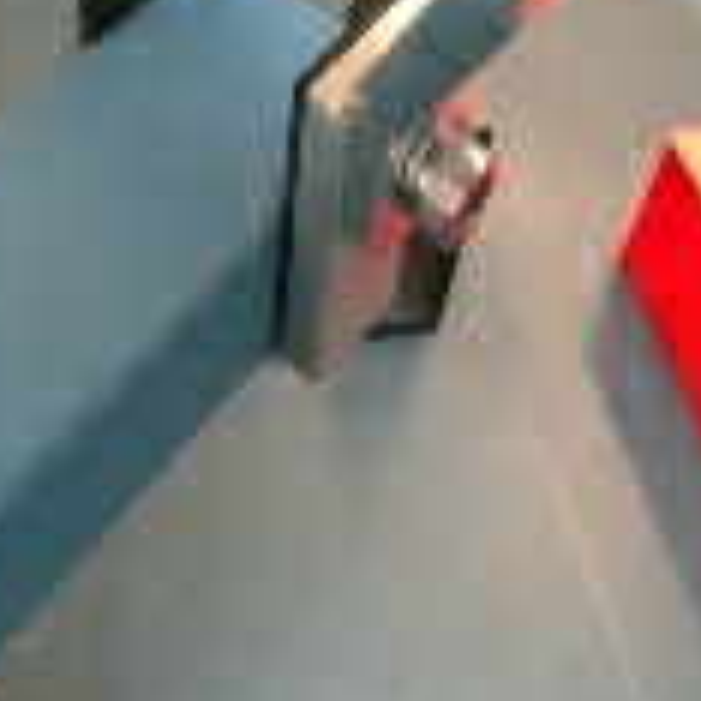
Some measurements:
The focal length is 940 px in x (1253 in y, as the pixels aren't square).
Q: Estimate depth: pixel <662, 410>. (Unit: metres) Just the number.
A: 0.381
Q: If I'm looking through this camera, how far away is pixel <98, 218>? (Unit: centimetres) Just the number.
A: 12.3
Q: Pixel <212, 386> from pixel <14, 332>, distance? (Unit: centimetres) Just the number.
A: 3.1
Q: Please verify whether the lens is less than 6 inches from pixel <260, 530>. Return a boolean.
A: false
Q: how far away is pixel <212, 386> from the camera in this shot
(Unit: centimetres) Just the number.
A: 13.4
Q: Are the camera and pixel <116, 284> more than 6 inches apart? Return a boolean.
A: false
